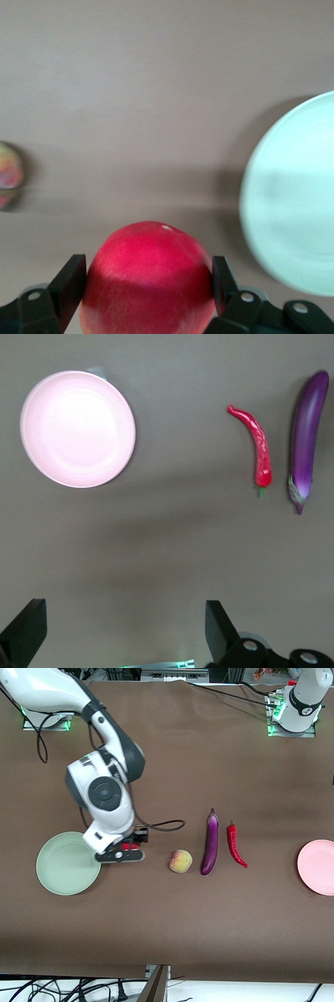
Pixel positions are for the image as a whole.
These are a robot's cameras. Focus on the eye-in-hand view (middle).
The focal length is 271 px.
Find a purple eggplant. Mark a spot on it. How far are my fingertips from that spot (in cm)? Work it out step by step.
Where the fingertips would meet: pixel (127, 605), depth ≈ 16.4 cm
Purple eggplant: pixel (307, 432), depth ≈ 45.8 cm
Forward = object depth - fingertip depth = 45.8 - 16.4 = 29.4 cm
Right of the fingertips ≈ 28.9 cm
Down from the fingertips ≈ -18.5 cm
Total distance = sqrt(forward^2 + right^2 + down^2) = sqrt(29.4^2 + 28.9^2 + (-18.5)^2) = 45.2 cm
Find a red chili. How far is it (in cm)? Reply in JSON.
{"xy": [259, 445], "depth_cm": 48.0}
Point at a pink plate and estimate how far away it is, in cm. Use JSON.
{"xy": [78, 429], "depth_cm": 48.2}
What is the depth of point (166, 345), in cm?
45.3
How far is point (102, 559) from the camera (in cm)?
56.2
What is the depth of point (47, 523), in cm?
54.2
